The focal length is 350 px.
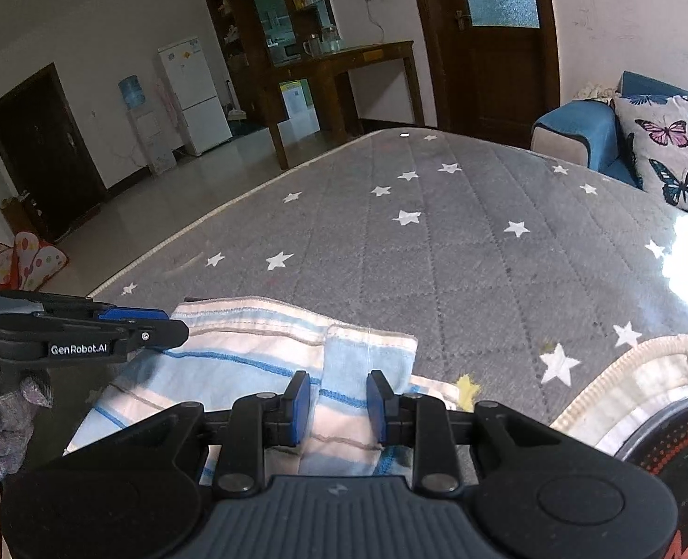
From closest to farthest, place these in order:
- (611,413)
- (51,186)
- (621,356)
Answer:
(611,413), (621,356), (51,186)

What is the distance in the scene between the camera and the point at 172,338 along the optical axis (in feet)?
0.639

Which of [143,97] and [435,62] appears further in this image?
[143,97]

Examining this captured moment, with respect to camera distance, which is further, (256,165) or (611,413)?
(256,165)

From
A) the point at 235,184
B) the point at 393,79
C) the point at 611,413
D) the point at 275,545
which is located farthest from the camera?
the point at 235,184

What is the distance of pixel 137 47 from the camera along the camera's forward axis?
2943 mm

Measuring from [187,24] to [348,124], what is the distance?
2.831 metres

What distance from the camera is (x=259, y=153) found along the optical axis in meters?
3.049

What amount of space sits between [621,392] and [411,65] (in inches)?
93.58

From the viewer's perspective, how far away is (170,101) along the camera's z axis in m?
3.371

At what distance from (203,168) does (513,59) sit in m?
2.902

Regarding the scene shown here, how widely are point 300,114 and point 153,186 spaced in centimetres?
199.7

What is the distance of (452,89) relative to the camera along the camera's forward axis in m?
1.967

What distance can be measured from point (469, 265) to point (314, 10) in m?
3.343

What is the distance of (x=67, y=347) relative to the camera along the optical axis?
126 mm

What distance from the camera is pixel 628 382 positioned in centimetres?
14.4

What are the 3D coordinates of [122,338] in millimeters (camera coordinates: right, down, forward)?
(-116, 29, 153)

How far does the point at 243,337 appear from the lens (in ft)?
0.623

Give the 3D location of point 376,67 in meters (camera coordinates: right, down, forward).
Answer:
(0.246, -1.559, 2.206)

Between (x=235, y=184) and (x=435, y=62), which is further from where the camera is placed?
(x=235, y=184)

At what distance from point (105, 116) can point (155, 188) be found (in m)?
1.339

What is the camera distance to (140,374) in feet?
0.664

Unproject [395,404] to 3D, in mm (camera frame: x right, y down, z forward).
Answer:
(15, 36, 96)
